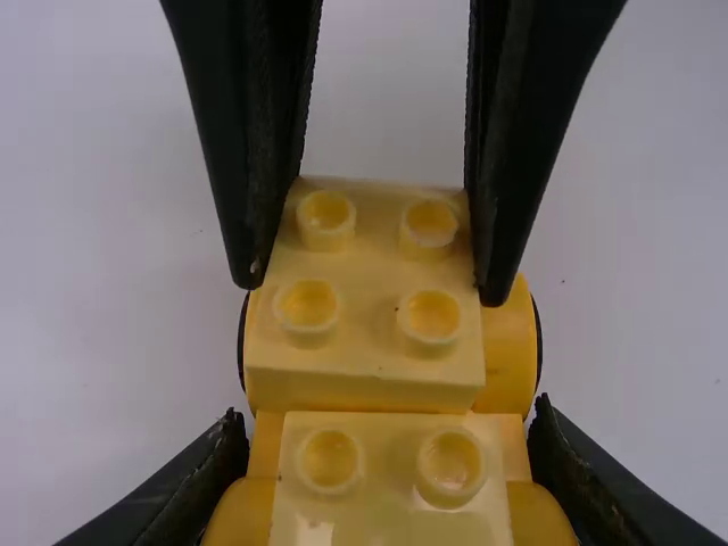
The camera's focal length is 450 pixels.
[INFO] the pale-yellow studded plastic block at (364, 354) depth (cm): 6.5
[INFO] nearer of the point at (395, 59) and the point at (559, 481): point at (559, 481)
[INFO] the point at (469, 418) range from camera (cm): 6.7
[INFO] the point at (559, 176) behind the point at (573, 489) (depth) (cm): 7.9
